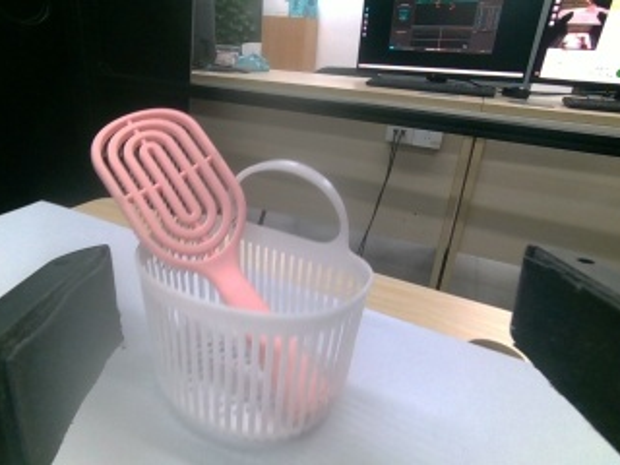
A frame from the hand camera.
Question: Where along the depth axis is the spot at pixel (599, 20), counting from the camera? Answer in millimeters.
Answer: About 1339 millimetres from the camera.

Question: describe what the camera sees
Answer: A pink vented hairbrush stands in a whitish slotted plastic basket on a white surface between two dark gripper jaws, with a desk and monitors in the background.

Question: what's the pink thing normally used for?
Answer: Brushing or detangling hair

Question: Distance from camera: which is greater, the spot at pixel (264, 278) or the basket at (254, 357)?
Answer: The spot at pixel (264, 278) sits farther back.

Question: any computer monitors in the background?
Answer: Yes, there are monitors on the desk at the back.

